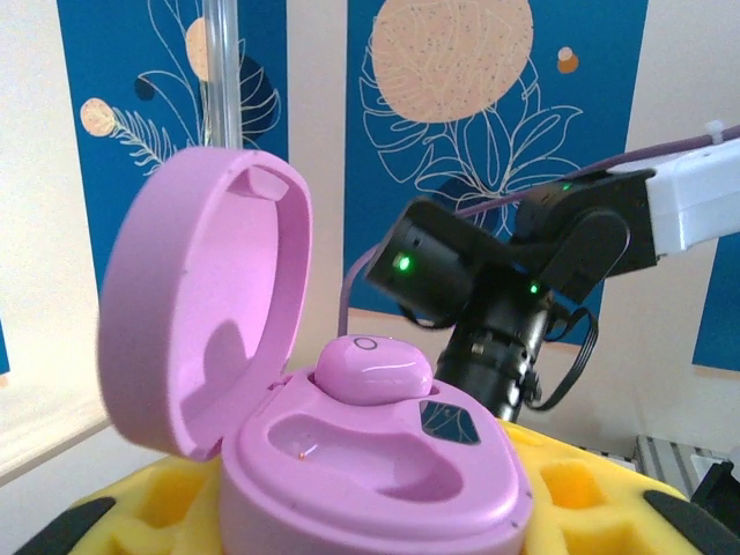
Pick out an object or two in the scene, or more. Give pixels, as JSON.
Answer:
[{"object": "pink case", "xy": [370, 486]}]

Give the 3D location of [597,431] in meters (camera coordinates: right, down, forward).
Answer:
(0.349, 0.239, 0.695)

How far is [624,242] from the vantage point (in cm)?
25.0

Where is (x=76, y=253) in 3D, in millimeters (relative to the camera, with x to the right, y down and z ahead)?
(-399, -31, 612)

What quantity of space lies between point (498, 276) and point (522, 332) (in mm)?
39

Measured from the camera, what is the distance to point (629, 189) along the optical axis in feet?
0.841

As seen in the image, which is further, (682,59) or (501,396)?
(682,59)

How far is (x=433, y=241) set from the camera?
28.3cm

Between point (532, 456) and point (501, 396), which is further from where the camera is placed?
point (501, 396)

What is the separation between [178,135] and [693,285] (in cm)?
80.1

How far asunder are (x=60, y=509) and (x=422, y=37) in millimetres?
769

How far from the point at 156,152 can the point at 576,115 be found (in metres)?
0.625

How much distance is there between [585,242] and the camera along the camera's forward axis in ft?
0.825

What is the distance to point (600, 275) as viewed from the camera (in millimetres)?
257

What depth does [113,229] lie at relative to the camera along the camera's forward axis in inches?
25.93

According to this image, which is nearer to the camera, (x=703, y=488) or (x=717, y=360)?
(x=703, y=488)

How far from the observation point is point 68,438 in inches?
24.75

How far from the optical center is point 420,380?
0.081m
